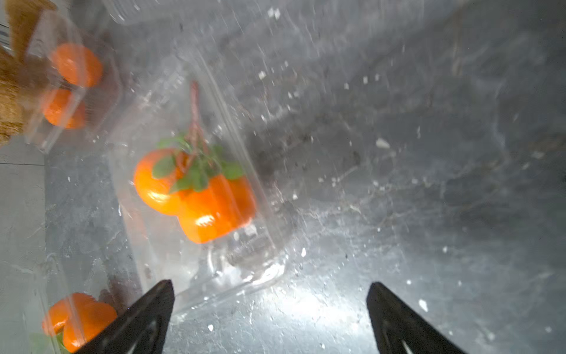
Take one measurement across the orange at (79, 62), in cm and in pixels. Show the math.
Real span ≈ 5.8 cm
Edge pixels: (64, 77), (91, 51)
Span in pixels = sqrt((91 - 64)^2 + (77 - 51)^2) = 37 px
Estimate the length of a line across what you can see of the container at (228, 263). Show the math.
Real span ≈ 27.9 cm
Edge pixels: (149, 89), (226, 299)
Span in pixels = sqrt((226 - 149)^2 + (299 - 89)^2) = 224 px
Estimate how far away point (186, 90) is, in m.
0.248
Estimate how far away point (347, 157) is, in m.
0.160
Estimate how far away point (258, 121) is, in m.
0.199
